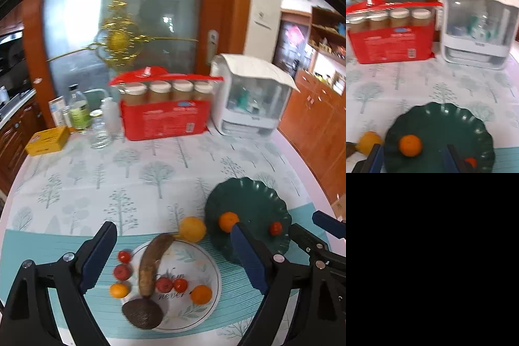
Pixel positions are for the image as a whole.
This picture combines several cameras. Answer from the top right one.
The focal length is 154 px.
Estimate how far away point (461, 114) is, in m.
0.365
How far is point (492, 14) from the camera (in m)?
0.373
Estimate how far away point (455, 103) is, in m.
0.415
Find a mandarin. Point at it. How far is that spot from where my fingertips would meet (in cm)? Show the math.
Where the fingertips would meet: at (414, 149), depth ≈ 12.9 cm
Mandarin: at (410, 145), depth ≈ 30.0 cm
Forward = object depth - fingertip depth = 30.0 - 12.9 = 17.1 cm
Right of the fingertips ≈ -0.7 cm
Down from the fingertips ≈ 4.0 cm
Straight-line distance = sqrt(forward^2 + right^2 + down^2) = sqrt(17.1^2 + (-0.7)^2 + 4.0^2) = 17.6 cm
